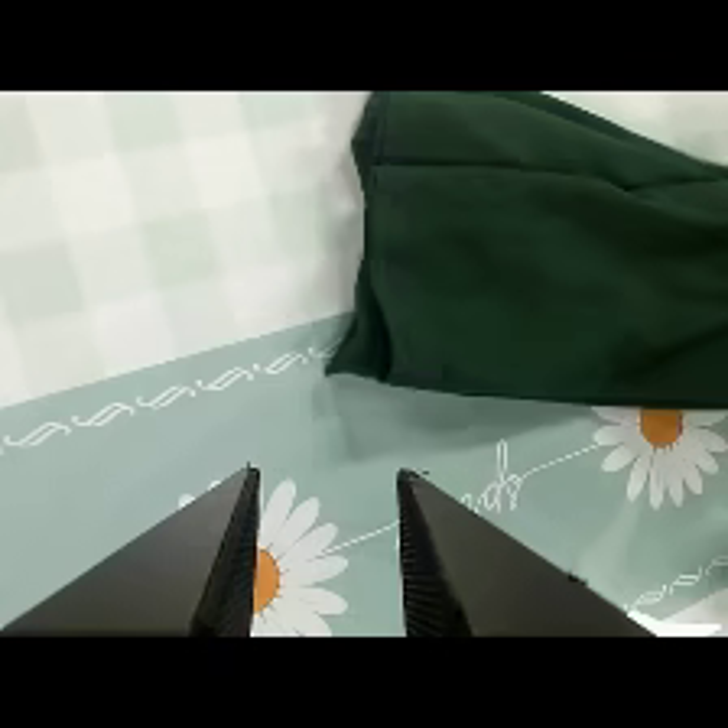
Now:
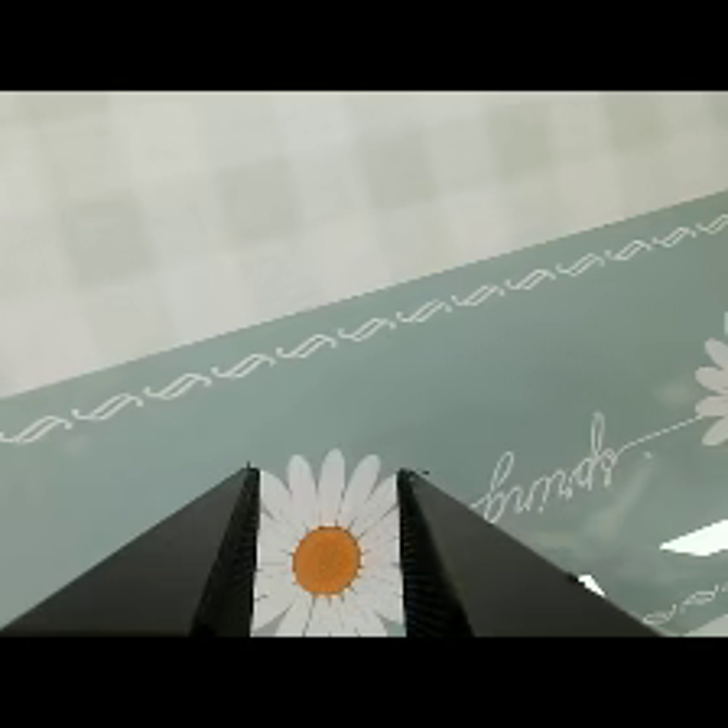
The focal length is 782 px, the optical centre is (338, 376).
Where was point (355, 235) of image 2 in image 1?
[269, 279]
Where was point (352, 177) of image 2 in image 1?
[265, 227]
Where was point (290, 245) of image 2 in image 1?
[209, 287]
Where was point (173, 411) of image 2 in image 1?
[99, 438]
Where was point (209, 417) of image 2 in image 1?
[133, 444]
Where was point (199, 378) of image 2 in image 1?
[124, 408]
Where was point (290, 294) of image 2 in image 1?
[209, 331]
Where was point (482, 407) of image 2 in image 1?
[392, 436]
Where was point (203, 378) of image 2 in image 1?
[127, 408]
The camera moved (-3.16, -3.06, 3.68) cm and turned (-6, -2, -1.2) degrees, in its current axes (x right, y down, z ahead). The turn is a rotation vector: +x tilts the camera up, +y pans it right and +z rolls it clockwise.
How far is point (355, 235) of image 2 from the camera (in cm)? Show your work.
In image 1: (269, 279)
Lens distortion: small
Without the rotation = (269, 279) rotated by (6, 2, 1.2) degrees = (298, 194)
Shift in x = 298 − 355 = -57 px
Pixels from centre = 298 − 338 = -40 px
Depth = (focal length × move right − pixels from centre × move ahead) / shift = (782 × (-3.16) − (-40) × 3.68) / (-57) = (-2471.12 − (-147.2)) / (-57) = -2323.92 / (-57) = 40.8 cm
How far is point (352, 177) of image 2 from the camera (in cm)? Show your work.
In image 1: (265, 227)
Lens distortion: small
Without the rotation = (265, 227) rotated by (6, 2, 1.2) degrees = (295, 139)
Shift in x = 295 − 352 = -57 px
Pixels from centre = 295 − 338 = -43 px
Depth = (focal length × move right − pixels from centre × move ahead) / shift = (782 × (-3.16) − (-43) × 3.68) / (-57) = (-2471.12 − (-158.24)) / (-57) = -2312.88 / (-57) = 40.6 cm
